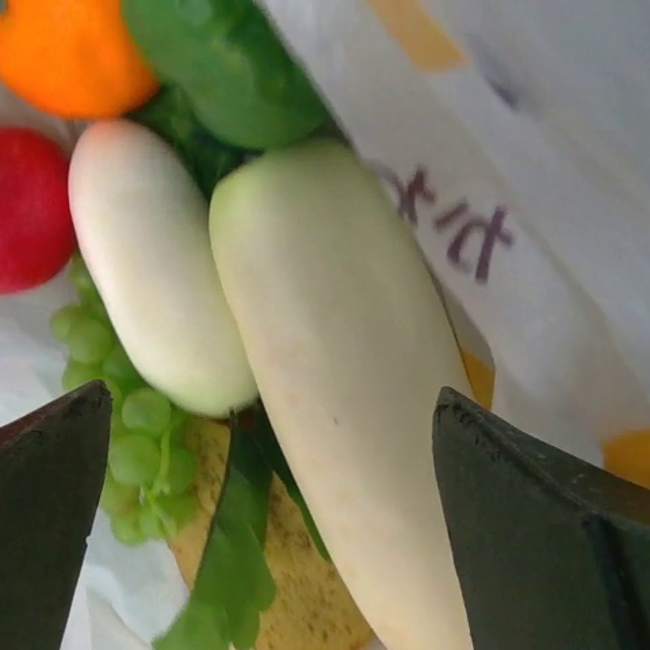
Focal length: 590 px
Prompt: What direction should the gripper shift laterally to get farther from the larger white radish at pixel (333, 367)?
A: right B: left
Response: B

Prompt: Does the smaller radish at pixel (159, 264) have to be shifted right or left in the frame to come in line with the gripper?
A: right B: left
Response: A

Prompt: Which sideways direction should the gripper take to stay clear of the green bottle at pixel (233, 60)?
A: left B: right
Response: B

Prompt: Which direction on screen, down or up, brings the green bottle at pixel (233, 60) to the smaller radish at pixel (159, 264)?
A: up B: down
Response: B

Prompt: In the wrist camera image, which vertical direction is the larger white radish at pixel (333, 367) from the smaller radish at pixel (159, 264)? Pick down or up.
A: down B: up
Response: A

